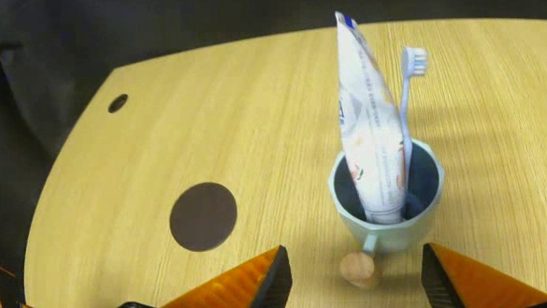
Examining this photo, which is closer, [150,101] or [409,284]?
[409,284]

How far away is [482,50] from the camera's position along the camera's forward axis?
0.321m

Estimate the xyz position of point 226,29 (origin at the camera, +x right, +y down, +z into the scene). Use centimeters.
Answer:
(-9.4, -24.5, 49.1)

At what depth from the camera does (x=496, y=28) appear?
332 mm

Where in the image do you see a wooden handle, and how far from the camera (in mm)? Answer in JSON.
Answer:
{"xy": [360, 269], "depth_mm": 163}

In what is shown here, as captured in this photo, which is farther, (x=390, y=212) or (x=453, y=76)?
(x=453, y=76)

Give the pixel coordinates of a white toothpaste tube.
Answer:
(369,132)

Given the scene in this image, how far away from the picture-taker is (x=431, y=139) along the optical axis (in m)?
0.288

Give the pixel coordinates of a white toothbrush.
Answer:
(412, 62)

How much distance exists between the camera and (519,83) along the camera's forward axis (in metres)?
0.273

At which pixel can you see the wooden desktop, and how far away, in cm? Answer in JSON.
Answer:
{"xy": [541, 180], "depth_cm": 20.8}

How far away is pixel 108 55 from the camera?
2.001ft

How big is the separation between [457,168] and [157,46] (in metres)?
0.592

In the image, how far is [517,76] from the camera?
27.9 centimetres

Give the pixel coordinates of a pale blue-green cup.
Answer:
(401, 236)

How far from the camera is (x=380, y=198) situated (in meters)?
0.173

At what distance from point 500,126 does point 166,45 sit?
602 mm

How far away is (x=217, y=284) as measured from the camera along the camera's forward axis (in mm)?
123

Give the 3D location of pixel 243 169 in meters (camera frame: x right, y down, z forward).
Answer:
(-0.036, 0.022, 0.358)

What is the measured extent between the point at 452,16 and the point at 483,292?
46.1 cm

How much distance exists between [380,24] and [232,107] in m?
0.278

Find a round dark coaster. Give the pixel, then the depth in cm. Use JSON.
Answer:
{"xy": [203, 216], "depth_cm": 33.9}

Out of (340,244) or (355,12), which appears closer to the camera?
(340,244)
